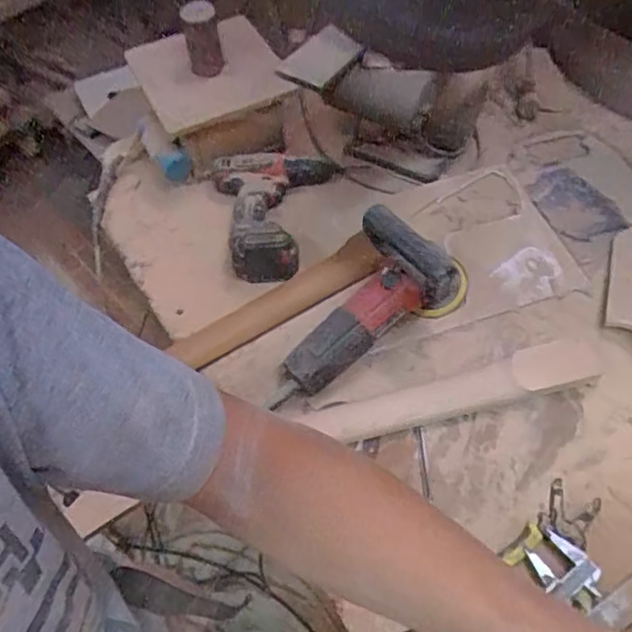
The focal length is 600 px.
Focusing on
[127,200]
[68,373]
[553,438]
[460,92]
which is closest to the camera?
[68,373]

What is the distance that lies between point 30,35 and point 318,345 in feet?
4.703

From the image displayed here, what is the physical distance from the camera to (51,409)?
0.272m

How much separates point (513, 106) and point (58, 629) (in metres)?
0.971

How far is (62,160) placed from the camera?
1669 millimetres

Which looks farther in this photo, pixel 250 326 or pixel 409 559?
pixel 250 326

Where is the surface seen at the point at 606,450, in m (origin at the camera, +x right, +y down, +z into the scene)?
(0.340, 0.157, 0.697)

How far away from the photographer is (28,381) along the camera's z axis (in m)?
0.265

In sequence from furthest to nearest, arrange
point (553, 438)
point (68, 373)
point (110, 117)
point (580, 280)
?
point (110, 117)
point (580, 280)
point (553, 438)
point (68, 373)

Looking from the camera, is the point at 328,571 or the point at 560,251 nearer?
the point at 328,571

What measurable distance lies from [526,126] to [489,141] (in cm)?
6.2

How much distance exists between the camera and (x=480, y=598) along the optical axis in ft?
1.006

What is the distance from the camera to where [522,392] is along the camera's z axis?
2.321 ft

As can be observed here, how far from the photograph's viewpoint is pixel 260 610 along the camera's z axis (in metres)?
1.233

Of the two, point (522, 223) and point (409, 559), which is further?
point (522, 223)

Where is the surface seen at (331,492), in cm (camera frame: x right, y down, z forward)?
(0.9, 9.9, 33.2)

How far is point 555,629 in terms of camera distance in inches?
11.73

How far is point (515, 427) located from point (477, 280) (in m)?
0.203

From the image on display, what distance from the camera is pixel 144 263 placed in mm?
834

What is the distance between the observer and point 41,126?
5.444 ft

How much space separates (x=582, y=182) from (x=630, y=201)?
0.236 feet

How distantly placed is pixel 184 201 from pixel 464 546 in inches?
27.36

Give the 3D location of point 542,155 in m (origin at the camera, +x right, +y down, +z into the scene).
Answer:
(0.365, -0.258, 0.962)
